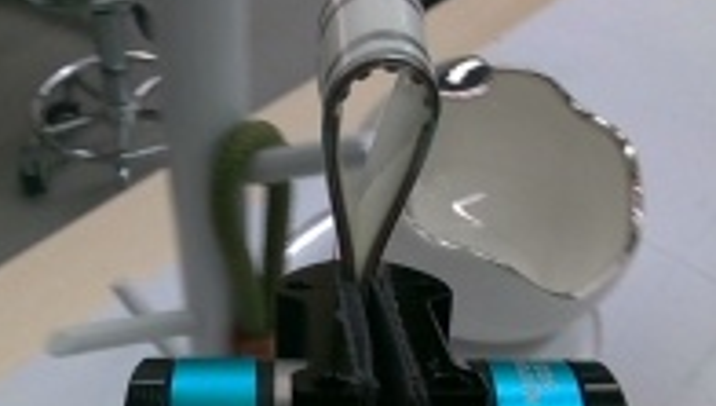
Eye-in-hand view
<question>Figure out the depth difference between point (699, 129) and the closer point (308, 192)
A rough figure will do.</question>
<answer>86 mm</answer>
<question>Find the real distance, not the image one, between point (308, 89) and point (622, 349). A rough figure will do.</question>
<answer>299 mm</answer>
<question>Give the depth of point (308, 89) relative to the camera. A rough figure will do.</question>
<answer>597 mm</answer>
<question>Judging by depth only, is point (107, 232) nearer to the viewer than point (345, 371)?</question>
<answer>Nope</answer>
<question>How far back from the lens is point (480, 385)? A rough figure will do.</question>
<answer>81 mm</answer>
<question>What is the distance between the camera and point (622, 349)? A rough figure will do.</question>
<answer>407 mm</answer>
